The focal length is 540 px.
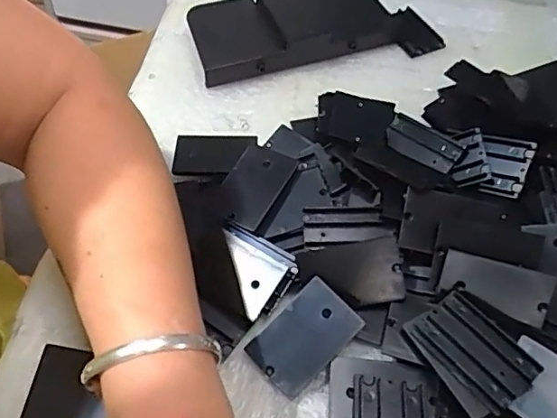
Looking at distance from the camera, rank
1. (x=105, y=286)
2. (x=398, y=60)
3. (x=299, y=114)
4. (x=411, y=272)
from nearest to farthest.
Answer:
(x=105, y=286)
(x=411, y=272)
(x=299, y=114)
(x=398, y=60)

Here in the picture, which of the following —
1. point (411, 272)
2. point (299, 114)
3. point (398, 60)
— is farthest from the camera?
point (398, 60)

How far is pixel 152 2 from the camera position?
5.348ft

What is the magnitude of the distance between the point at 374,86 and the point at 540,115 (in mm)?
130

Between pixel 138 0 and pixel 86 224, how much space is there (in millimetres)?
1613

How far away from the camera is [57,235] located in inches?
9.70

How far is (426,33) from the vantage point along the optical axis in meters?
0.47

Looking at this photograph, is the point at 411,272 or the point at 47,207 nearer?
the point at 47,207

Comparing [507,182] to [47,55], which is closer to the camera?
[47,55]

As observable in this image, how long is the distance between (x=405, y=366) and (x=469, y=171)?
0.409 ft

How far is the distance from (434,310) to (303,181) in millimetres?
107

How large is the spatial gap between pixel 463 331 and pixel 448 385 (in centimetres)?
2.8

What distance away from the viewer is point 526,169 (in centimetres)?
32.7

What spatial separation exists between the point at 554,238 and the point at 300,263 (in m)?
0.14

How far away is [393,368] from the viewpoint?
28.7 cm

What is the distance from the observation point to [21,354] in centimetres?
28.7

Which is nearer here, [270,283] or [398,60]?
[270,283]

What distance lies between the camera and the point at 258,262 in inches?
11.92

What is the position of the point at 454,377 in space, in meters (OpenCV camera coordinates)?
(0.085, 0.082, 0.268)

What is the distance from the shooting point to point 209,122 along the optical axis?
390 mm

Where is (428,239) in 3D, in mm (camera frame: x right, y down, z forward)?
(84, 17, 310)

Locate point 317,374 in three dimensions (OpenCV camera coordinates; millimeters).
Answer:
(20, 86, 286)

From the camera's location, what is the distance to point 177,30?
1.449 ft
